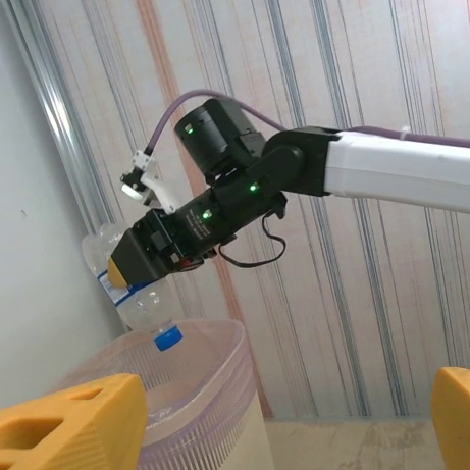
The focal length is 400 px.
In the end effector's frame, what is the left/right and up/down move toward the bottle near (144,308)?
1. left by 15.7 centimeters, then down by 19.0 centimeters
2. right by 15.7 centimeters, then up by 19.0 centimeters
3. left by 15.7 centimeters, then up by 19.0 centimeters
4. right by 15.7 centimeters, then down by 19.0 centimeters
1
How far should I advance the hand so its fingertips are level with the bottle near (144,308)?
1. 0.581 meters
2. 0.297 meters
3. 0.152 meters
2
